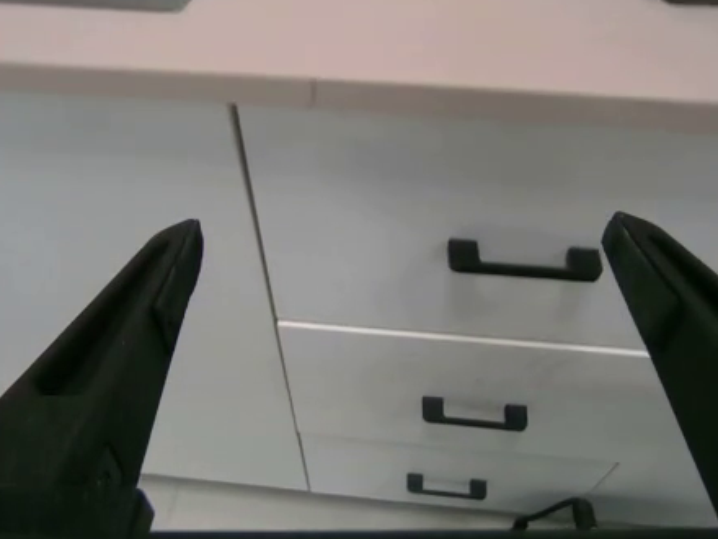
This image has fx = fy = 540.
### So how far away from us is the spot at (633, 482) in this picture in metres? Number only.
0.590

### So how far away from us is the spot at (332, 193) in this picture in metres? Number only.
0.334

### So how far away from us is the spot at (229, 345) in this picture in metres? Number only.
0.461

